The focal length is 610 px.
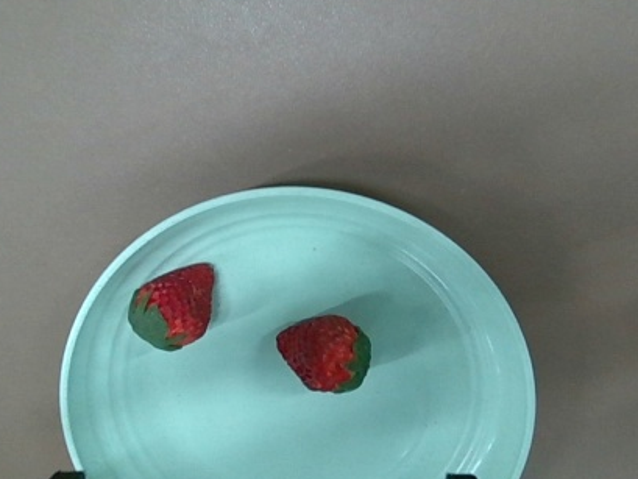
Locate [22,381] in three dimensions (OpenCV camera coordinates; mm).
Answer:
(-137, 66, 274)

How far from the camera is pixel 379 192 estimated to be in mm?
250

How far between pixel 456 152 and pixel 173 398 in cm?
16.4

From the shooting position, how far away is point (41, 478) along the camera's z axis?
0.287 m

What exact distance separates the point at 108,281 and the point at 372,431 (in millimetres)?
134

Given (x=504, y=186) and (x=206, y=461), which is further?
(x=206, y=461)

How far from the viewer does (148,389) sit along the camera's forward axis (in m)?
0.267

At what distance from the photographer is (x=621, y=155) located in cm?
24.5

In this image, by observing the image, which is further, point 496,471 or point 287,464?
point 287,464

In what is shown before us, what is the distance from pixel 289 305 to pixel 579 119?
139mm

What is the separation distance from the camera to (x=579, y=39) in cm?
23.4

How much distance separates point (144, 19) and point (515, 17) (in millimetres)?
142

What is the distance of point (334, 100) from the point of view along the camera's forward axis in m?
0.241

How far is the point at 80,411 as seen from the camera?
0.252 m

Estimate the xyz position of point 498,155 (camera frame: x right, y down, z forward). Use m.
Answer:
(0.072, -0.034, 0.246)

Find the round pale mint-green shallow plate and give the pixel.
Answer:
[487, 347]

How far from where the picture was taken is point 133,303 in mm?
235

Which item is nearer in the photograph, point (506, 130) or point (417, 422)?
point (506, 130)
